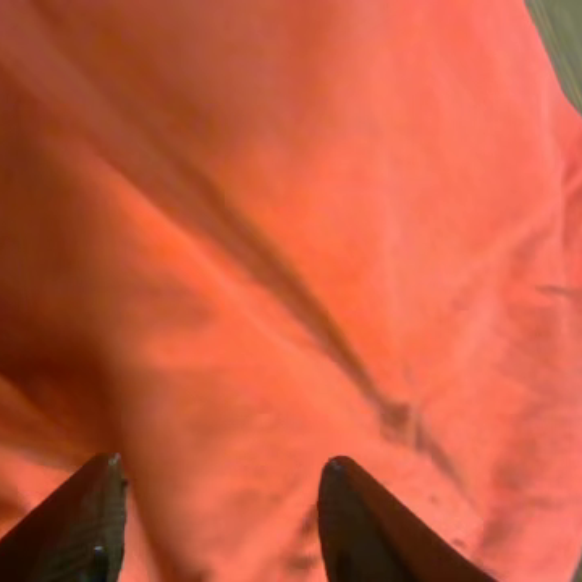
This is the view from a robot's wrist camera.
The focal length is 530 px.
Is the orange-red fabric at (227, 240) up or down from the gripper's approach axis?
Up.

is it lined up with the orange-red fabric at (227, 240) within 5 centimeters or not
Yes

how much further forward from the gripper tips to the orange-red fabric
About 6.7 centimeters.

